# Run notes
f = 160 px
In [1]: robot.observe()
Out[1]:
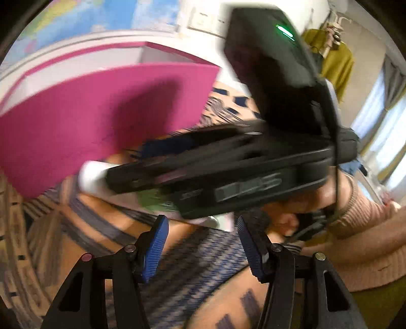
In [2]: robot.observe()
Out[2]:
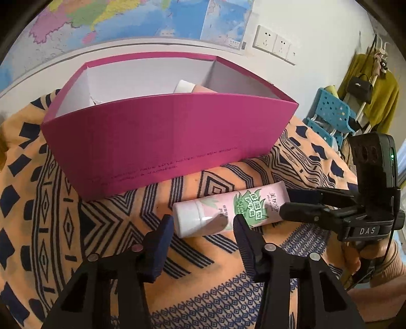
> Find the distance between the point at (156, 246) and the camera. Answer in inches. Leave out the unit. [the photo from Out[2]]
3
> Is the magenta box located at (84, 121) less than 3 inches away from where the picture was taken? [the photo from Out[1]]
no
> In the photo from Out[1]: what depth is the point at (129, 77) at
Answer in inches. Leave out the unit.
4
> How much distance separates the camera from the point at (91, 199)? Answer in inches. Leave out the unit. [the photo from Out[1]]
5
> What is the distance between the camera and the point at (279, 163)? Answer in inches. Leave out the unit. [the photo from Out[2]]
10
